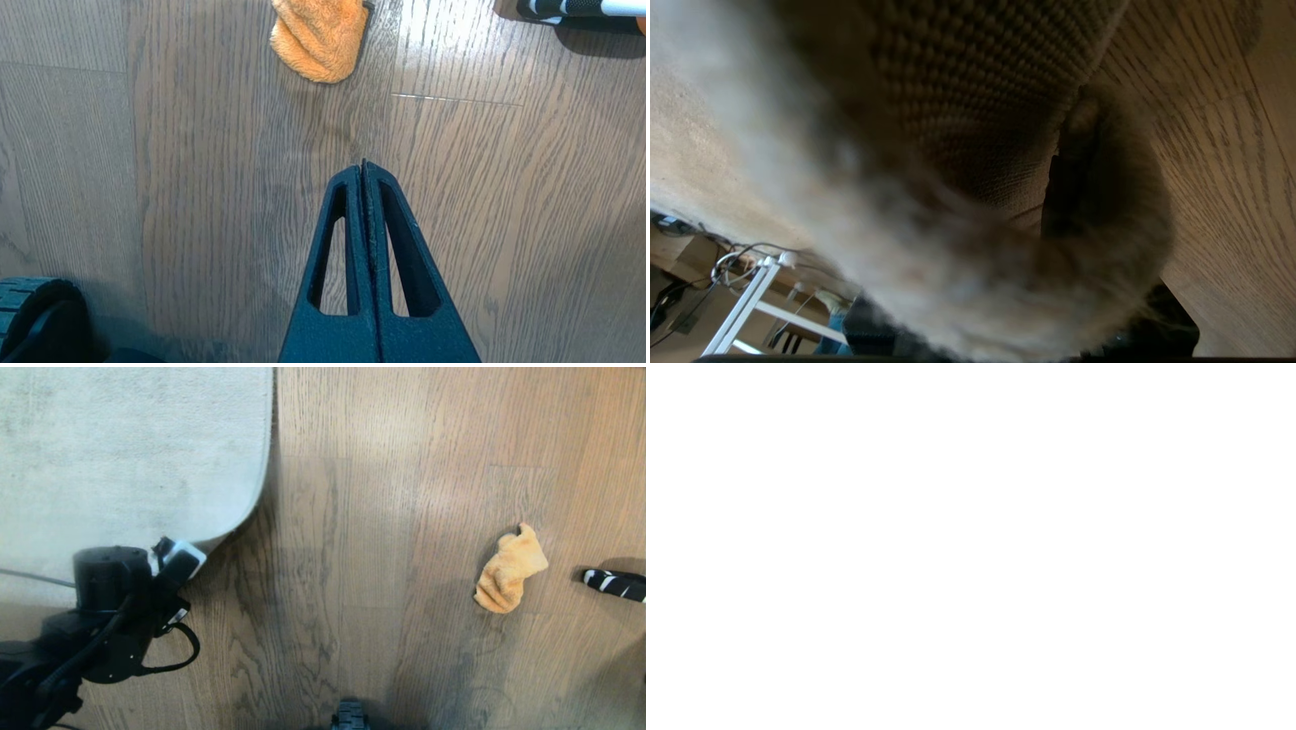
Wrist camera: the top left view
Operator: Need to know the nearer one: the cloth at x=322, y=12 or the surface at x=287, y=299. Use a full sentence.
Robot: Measured from the camera, the closer of the cloth at x=322, y=12 and the surface at x=287, y=299 is the cloth at x=322, y=12.
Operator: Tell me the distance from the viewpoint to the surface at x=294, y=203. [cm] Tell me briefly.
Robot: The depth of the surface at x=294, y=203 is 44.4 cm.
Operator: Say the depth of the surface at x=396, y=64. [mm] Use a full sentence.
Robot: In camera coordinates, the surface at x=396, y=64 has a depth of 396 mm.
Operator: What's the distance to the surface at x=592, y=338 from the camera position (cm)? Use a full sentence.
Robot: The z-distance from the camera to the surface at x=592, y=338 is 48.7 cm.
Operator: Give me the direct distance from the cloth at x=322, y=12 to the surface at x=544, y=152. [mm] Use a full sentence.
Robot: From the cloth at x=322, y=12 to the surface at x=544, y=152 it is 254 mm.
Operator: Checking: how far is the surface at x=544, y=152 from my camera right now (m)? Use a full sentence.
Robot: The distance from the camera to the surface at x=544, y=152 is 0.418 m.
